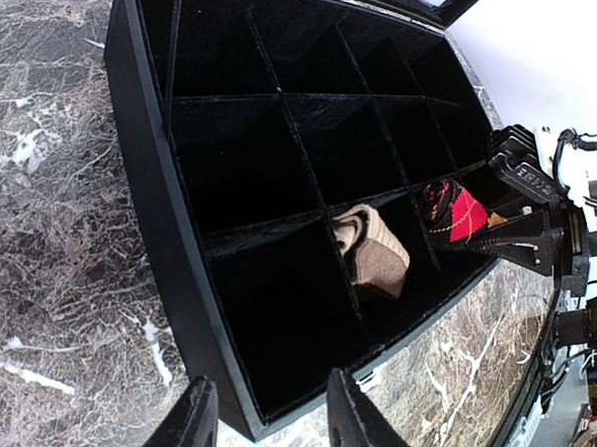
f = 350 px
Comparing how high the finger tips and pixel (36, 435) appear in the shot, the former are higher.
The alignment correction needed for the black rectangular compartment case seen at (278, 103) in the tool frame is 0.2 inches right and 2.3 inches up.
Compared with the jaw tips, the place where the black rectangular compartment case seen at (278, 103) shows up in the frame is higher.
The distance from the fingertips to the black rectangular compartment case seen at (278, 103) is 6.1 inches.
